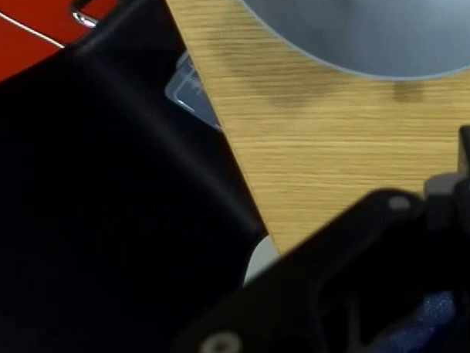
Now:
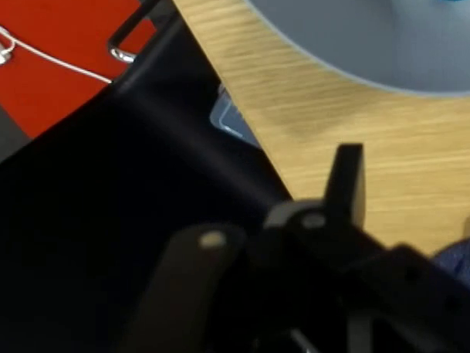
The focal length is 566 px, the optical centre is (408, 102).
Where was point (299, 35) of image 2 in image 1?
[264, 11]
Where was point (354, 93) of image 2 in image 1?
[306, 73]
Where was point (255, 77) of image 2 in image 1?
[218, 48]
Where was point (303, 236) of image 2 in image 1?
on the gripper
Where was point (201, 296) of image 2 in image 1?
on the gripper
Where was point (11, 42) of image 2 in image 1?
out of view
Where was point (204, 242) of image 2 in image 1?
on the gripper
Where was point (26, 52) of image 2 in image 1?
out of view
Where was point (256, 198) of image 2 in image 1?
[200, 173]
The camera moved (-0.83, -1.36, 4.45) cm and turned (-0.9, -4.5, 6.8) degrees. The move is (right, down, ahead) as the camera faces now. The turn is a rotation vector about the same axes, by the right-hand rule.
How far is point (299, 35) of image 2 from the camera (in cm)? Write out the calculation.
Match in image 1: (264, 11)
Lens distortion: small
With the camera's turn undone = (264, 11) rotated by (0.9, 4.5, -6.8) degrees = (300, 18)
Shift in y = 18 - 35 = -17 px
Pixels from centre = 18 - 102 = -84 px
Depth = (focal length · move down - pixels from centre · move ahead) / shift = (566 · (-1.36) - (-84) · 4.45) / (-17) = (-769.76 - (-373.8)) / (-17) = -395.96 / (-17) = 23.3 cm
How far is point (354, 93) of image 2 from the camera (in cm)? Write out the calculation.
Match in image 1: (306, 73)
Lens distortion: small
With the camera's turn undone = (306, 73) rotated by (0.9, 4.5, -6.8) degrees = (348, 74)
Shift in y = 74 - 93 = -19 px
Pixels from centre = 74 - 102 = -28 px
Depth = (focal length · move down - pixels from centre · move ahead) / shift = (566 · (-1.36) - (-28) · 4.45) / (-19) = (-769.76 - (-124.6)) / (-19) = -645.16 / (-19) = 34.0 cm
